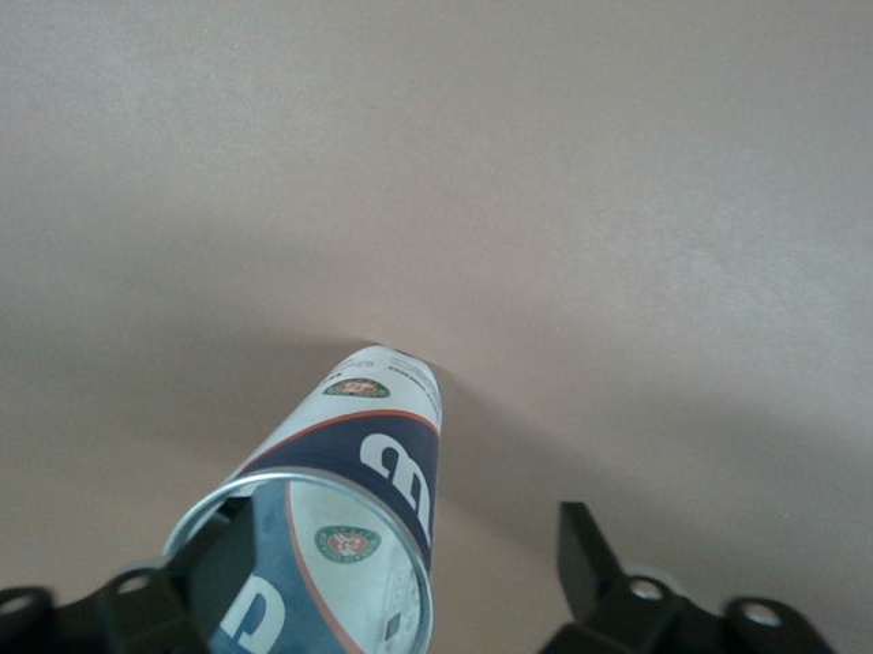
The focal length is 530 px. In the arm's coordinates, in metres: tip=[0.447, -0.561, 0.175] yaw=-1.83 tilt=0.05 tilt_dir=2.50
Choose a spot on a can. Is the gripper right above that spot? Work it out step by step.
Can: pixel (341, 483)
Where the gripper would land: (407, 532)
Offset right in the picture ≈ -0.016 m
Offset up in the picture ≈ 0.025 m
Picture right, in the arm's axes = (cos(yaw), sin(yaw)) = (cos(-1.83), sin(-1.83)) = (-0.256, -0.967)
Picture up, in the arm's axes = (-sin(yaw), cos(yaw)) = (0.967, -0.256)
Move = offset right * picture right + offset up * picture up = -0.016 * (-0.256, -0.967) + 0.025 * (0.967, -0.256) = (0.028, 0.009) m
New position = tip + move = (0.447, -0.561) + (0.028, 0.009) = (0.475, -0.552) m
Length of the move = sqrt(0.028^2 + 0.009^2) = 0.029 m
Lined up (within 0.02 m)? 0.029 >= 0.02, so no
